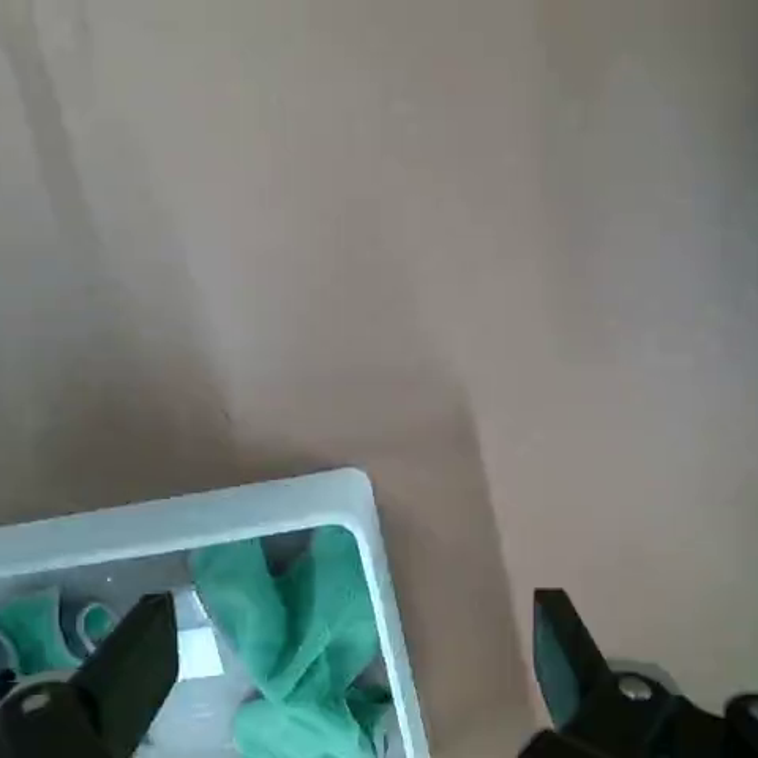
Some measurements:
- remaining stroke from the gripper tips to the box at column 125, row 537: 153 mm.
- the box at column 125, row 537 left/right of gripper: Left.
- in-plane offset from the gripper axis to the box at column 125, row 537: Left: 130 mm, down: 44 mm.
